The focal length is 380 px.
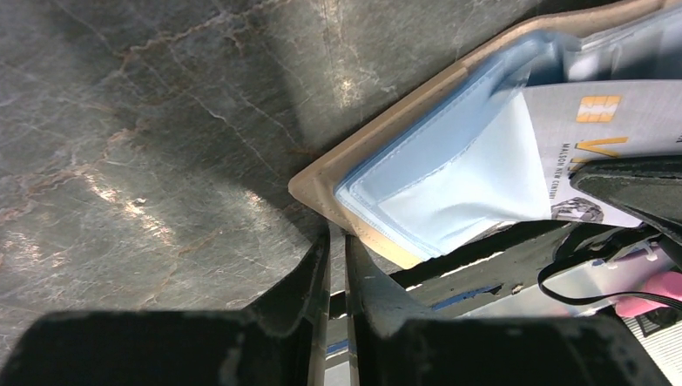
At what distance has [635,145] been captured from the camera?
11.0cm

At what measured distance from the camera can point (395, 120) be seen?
103mm

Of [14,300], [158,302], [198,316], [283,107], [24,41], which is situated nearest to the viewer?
[198,316]

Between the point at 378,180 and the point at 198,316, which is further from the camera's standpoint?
the point at 378,180

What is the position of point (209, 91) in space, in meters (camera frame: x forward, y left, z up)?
(0.080, 0.028, 0.021)

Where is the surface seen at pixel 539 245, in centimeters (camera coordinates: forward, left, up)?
(24.8, -13.1, -3.5)

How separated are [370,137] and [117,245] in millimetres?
80

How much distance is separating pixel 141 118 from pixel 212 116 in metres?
0.015

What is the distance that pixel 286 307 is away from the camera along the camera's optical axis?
78 mm

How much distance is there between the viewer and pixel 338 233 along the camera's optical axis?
14.7 cm

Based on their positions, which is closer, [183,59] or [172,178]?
[183,59]

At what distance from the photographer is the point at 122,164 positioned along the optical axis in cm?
8.7

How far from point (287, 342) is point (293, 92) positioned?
60 millimetres

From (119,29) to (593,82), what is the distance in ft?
0.358

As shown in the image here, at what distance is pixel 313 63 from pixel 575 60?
69 millimetres

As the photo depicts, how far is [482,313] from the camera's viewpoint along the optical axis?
34.0 cm

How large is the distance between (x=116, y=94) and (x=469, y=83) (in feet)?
0.271

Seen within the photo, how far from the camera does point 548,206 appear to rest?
0.149 metres

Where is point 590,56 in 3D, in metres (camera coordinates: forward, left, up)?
(0.095, -0.064, 0.035)

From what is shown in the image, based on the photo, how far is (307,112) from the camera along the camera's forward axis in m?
0.093

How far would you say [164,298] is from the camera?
0.144 m

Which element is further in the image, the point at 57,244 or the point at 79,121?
the point at 57,244

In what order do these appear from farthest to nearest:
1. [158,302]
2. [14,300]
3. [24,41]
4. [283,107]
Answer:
[158,302] > [14,300] > [283,107] > [24,41]
